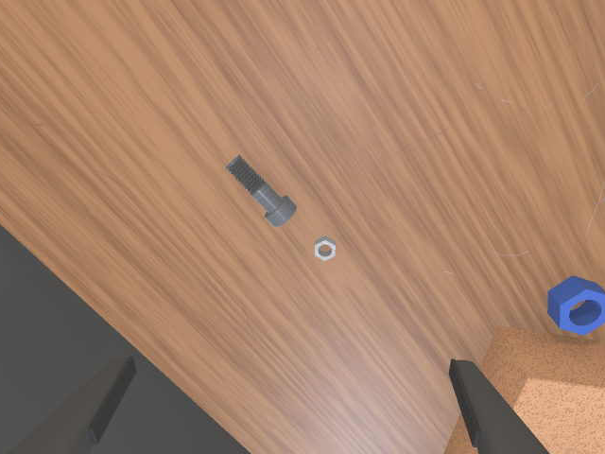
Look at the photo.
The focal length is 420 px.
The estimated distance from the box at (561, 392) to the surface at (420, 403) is 107 mm.
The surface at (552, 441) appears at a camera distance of 264 mm.
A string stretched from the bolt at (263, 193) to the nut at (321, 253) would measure 57 mm.
